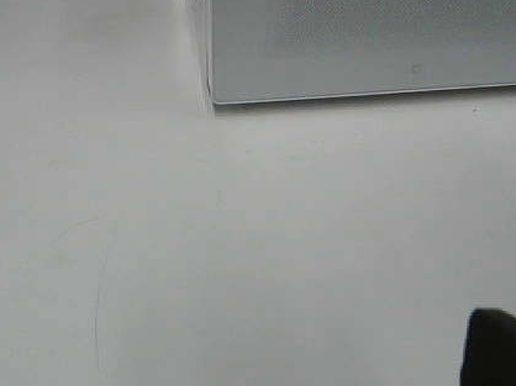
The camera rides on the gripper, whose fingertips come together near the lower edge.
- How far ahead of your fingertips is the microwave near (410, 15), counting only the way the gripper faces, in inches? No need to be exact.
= 16
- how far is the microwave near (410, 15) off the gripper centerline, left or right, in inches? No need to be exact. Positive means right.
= +6
